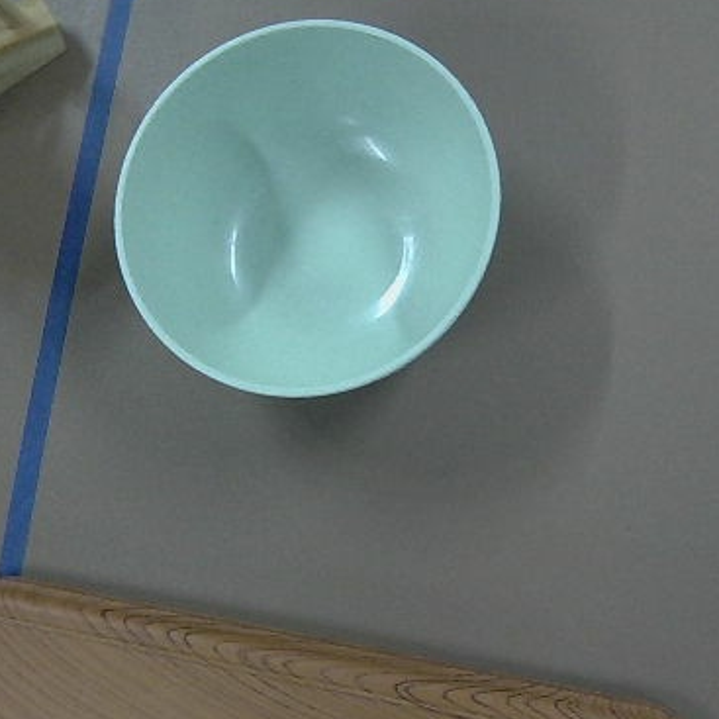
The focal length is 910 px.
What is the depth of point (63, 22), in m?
0.404
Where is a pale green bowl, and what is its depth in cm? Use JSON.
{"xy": [306, 210], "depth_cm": 36.4}
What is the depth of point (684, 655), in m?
0.324
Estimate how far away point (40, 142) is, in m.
0.394
